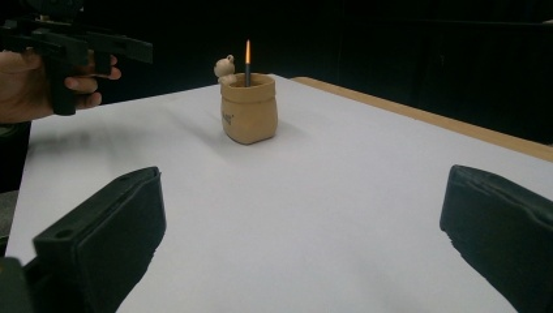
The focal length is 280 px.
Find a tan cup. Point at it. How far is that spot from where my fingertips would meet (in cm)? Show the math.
Where the fingertips would meet: pixel (298, 178), depth: about 11.2 cm
Tan cup: pixel (248, 102), depth: about 34.9 cm
Forward = object depth - fingertip depth = 34.9 - 11.2 = 23.7 cm
Right of the fingertips: about -4.2 cm
Down from the fingertips: about -7.6 cm
Straight-line distance = sqrt(forward^2 + right^2 + down^2) = sqrt(23.7^2 + (-4.2)^2 + (-7.6)^2) = 25.2 cm
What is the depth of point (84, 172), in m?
0.324
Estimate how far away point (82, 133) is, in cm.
42.6
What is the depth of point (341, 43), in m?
1.504
